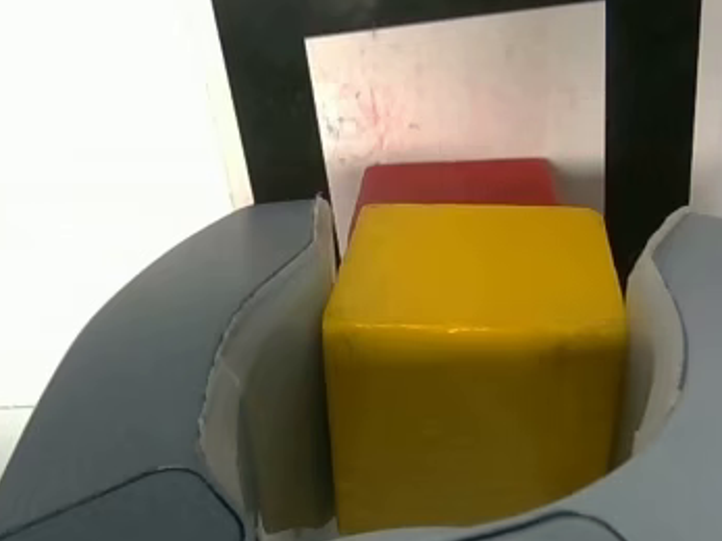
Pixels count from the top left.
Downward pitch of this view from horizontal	61 deg
